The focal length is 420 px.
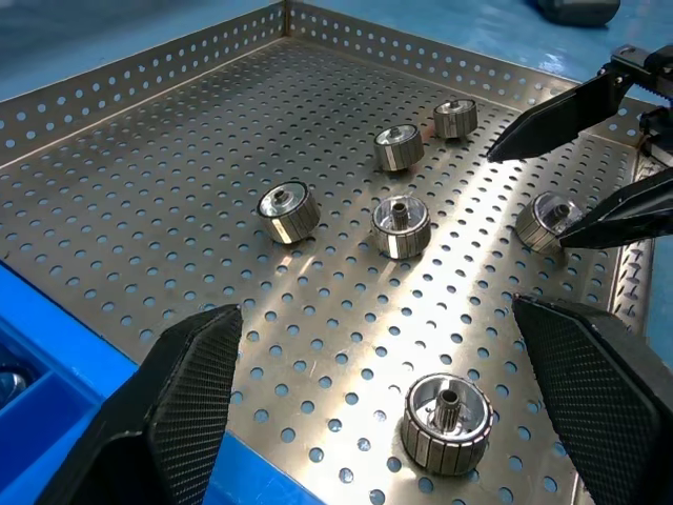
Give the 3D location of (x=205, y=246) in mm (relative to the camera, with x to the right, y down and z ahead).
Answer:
(-81, -6, 260)

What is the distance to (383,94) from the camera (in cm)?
40.3

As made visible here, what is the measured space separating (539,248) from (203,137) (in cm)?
27.0

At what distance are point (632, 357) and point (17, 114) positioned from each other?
1.237 ft

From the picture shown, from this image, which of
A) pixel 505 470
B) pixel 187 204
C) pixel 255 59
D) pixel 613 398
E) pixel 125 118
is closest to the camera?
pixel 613 398

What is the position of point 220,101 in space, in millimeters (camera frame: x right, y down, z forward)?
(-106, -143, 379)

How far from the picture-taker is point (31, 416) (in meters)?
0.145

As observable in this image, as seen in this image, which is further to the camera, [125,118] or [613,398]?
[125,118]

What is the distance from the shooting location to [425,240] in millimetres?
252

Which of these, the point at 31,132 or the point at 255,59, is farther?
the point at 255,59

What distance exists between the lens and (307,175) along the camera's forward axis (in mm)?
313

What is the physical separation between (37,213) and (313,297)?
19.7 cm

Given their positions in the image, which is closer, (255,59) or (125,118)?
(125,118)

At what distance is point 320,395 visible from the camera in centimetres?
19.7

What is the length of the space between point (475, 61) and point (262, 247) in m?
0.284

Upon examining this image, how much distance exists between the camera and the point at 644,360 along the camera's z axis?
0.067 metres

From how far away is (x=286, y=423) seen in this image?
187 mm

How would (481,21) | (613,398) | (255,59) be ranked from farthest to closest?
(481,21) → (255,59) → (613,398)

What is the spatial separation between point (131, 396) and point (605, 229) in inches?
6.97

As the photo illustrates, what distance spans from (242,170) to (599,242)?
23.7 cm

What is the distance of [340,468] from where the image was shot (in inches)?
6.91

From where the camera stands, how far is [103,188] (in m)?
0.293

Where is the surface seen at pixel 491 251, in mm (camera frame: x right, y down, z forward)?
(102, -2, 267)
